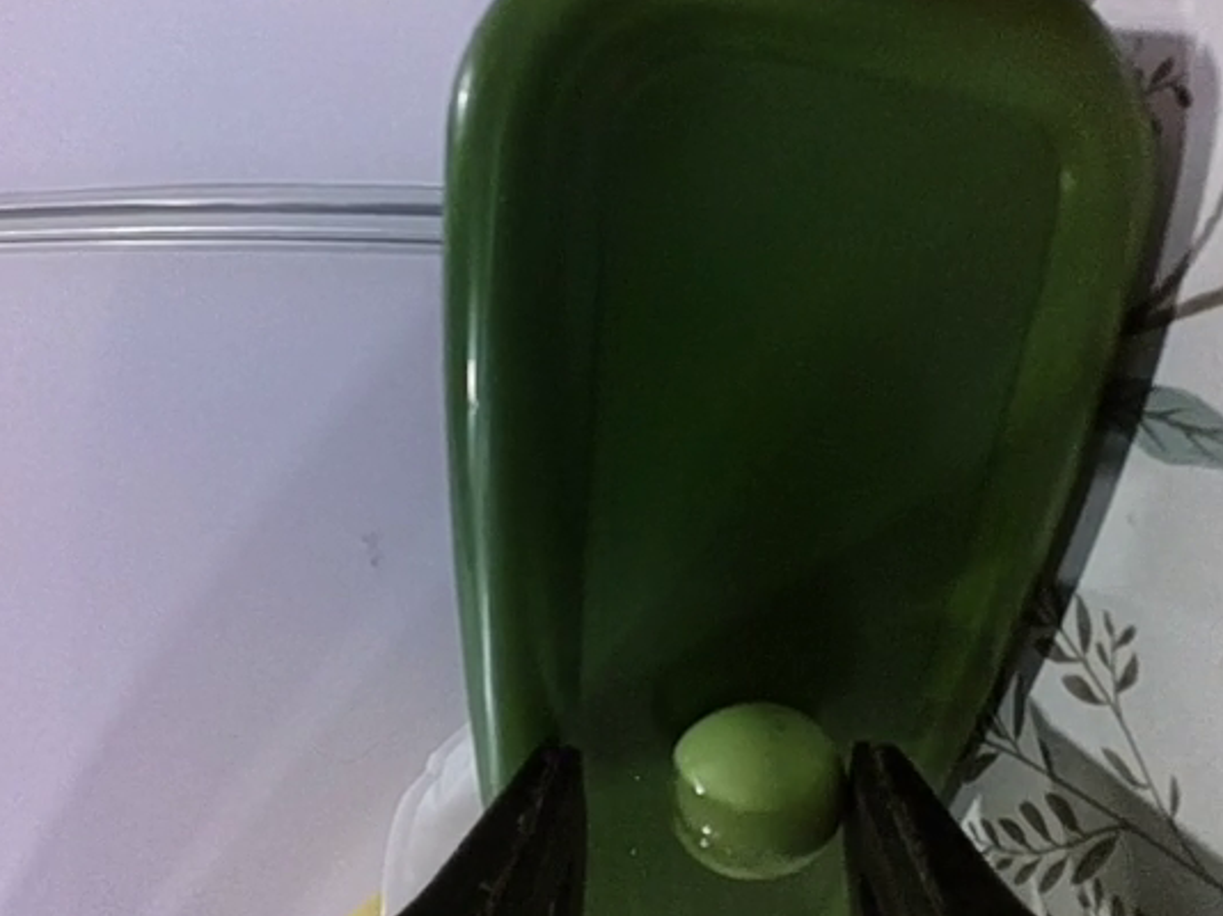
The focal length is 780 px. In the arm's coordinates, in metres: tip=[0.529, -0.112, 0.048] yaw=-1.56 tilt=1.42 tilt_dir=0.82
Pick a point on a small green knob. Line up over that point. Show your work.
Small green knob: at (759, 782)
Where the gripper would land: (714, 780)
Offset right in the image: about 0.014 m
Offset up in the image: about 0.003 m
Image right, in the arm's axes = (cos(yaw), sin(yaw)) = (cos(-1.56), sin(-1.56)) = (0.011, -1.000)
Image up, in the arm's axes = (-sin(yaw), cos(yaw)) = (1.000, 0.011)
Move = offset right * image right + offset up * image up = 0.014 * (0.011, -1.000) + 0.003 * (1.000, 0.011) = (0.003, -0.014) m
Target = tip + move = (0.529, -0.112) + (0.003, -0.014) = (0.532, -0.126) m
Length of the move = sqrt(0.003^2 + (-0.014)^2) = 0.014 m
Already lined up (within 0.02 m)? 0.014 < 0.02, so yes
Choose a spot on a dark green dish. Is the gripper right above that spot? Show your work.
Dark green dish: at (766, 305)
Where the gripper would land: (714, 780)
Offset right in the image: about 0.037 m
Offset up in the image: about 0.051 m
Image right, in the arm's axes = (cos(yaw), sin(yaw)) = (cos(-1.56), sin(-1.56)) = (0.011, -1.000)
Image up, in the arm's axes = (-sin(yaw), cos(yaw)) = (1.000, 0.011)
Move = offset right * image right + offset up * image up = 0.037 * (0.011, -1.000) + 0.051 * (1.000, 0.011) = (0.051, -0.036) m
Target = tip + move = (0.529, -0.112) + (0.051, -0.036) = (0.580, -0.148) m
Length of the move = sqrt(0.051^2 + (-0.036)^2) = 0.062 m
Lined up (within 0.02 m)? 0.062 >= 0.02, so no
